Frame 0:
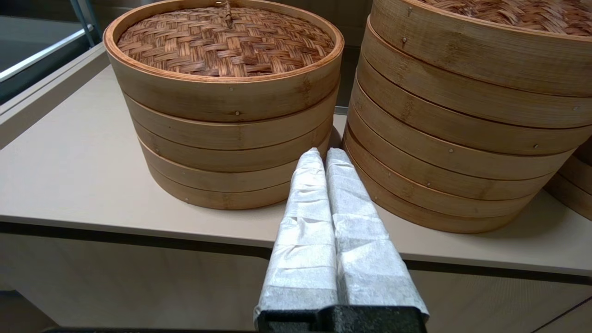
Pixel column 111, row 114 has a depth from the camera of 17.7 inches.
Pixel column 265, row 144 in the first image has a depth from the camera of 11.6 inches.
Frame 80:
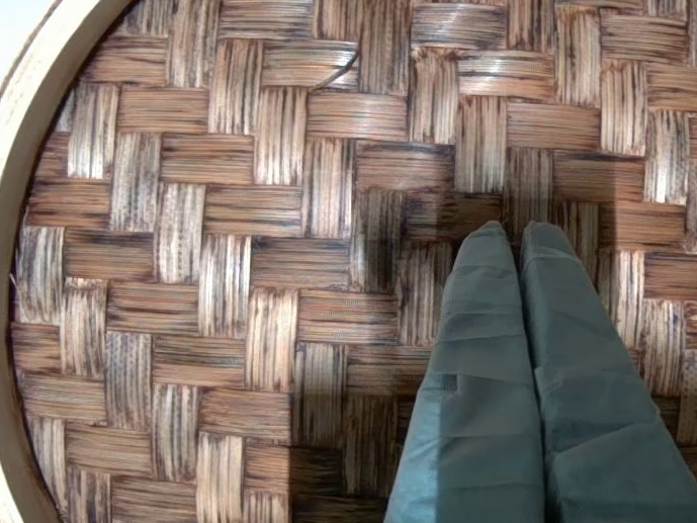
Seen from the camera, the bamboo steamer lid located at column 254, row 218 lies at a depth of 6.4 inches.
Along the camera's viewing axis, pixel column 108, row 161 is 6.6 inches out.
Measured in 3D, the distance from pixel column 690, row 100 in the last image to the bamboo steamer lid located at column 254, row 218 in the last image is 4.3 inches.
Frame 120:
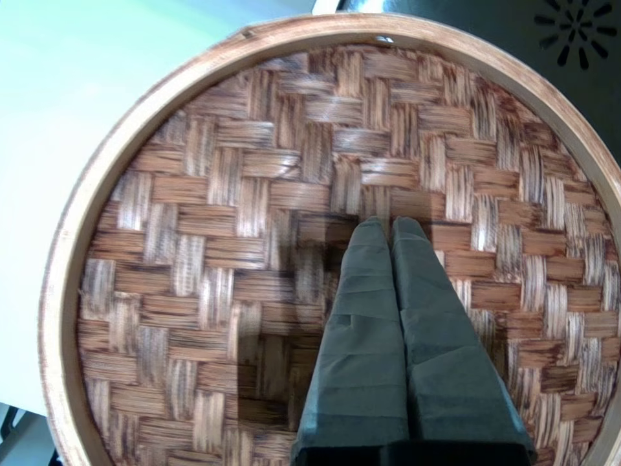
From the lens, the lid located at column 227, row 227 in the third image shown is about 6.6 inches away.
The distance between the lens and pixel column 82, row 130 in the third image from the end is 16.4 inches.
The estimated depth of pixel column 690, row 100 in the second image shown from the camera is 5.9 inches.
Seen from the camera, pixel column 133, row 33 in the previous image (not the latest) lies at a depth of 6.6 inches.
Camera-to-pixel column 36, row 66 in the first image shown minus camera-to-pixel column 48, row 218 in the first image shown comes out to 7.8 inches.
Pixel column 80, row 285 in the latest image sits 6.7 inches from the camera.
